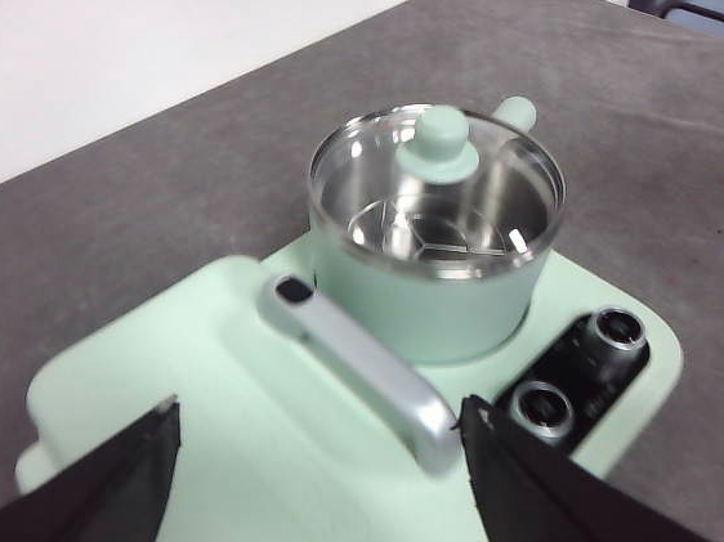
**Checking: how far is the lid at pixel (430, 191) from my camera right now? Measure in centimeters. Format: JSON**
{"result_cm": 35.5}

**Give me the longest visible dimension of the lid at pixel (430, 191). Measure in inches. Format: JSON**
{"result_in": 6.1}

